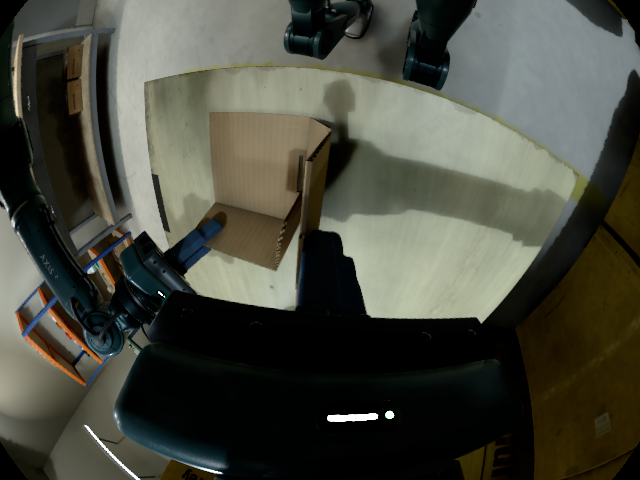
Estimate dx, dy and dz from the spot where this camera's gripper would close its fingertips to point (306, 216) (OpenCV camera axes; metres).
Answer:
(-0.009, -0.014, -0.039)

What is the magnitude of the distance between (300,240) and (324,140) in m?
0.064

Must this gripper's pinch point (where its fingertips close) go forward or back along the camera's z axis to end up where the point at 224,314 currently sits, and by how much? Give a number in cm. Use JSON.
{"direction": "back", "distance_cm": 9.5}

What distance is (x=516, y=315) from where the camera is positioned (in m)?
1.110

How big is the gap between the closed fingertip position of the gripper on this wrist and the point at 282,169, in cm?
14.0

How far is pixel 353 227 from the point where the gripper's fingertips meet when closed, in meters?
0.128

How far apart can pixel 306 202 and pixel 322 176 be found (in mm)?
45

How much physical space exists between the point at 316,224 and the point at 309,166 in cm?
7.4

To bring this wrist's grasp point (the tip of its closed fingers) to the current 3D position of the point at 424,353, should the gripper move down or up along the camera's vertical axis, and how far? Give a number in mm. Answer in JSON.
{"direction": "down", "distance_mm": 30}

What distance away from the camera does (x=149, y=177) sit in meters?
1.421

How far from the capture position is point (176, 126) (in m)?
0.262

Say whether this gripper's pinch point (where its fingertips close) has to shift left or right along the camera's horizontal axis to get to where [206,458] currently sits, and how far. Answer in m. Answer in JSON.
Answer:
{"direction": "left", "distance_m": 0.023}

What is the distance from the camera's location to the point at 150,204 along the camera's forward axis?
1.592 m

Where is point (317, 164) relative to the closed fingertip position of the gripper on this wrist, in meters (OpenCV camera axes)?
(-0.003, -0.042, -0.039)

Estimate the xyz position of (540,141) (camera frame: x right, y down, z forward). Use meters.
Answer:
(0.978, -0.437, 0.601)

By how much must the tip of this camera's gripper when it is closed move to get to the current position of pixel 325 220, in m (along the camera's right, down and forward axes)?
(0.005, -0.026, 0.127)

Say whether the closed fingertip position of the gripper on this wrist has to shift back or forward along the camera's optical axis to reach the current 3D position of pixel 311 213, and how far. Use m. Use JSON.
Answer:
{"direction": "back", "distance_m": 0.023}

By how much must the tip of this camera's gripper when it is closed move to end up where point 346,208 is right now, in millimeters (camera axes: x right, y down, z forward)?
(29, -39, 109)

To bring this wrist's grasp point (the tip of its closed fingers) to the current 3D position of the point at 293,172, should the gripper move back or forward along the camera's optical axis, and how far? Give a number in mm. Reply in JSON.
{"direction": "forward", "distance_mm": 100}

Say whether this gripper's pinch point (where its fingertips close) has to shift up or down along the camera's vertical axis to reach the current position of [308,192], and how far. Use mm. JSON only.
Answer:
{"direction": "up", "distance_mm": 25}
